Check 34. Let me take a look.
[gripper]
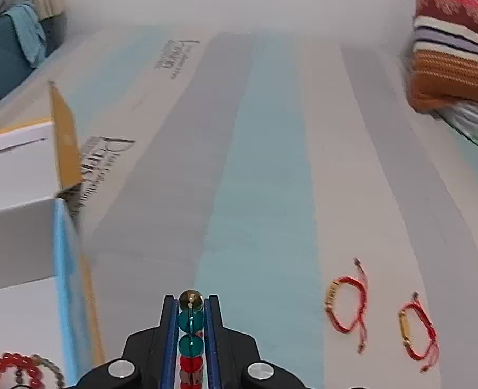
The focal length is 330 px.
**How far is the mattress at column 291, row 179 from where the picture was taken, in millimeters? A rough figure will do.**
Roughly 524 millimeters.

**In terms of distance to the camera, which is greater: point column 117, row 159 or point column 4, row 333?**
Point column 117, row 159.

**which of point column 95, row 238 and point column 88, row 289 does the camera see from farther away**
Point column 95, row 238.

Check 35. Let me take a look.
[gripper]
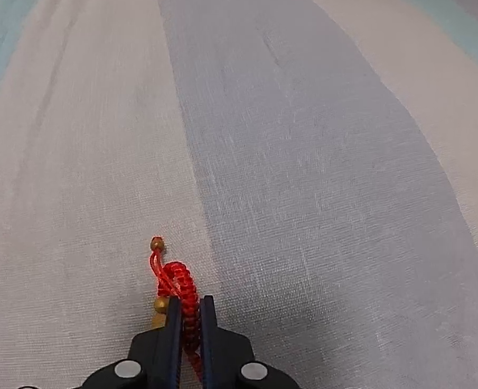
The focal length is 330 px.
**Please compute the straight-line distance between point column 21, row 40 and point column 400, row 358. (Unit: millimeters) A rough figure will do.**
Roughly 382 millimeters.

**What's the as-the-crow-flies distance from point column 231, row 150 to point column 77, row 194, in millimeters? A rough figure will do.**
Roughly 84 millimeters.

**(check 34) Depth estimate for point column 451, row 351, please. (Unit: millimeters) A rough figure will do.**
Roughly 299 millimeters.

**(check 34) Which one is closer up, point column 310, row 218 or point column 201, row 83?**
Point column 310, row 218.

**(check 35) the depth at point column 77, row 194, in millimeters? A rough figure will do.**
Roughly 153 millimeters.

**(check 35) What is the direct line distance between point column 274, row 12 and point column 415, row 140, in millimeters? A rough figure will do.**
Roughly 164 millimeters.

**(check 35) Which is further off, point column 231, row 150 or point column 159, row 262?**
Point column 231, row 150.

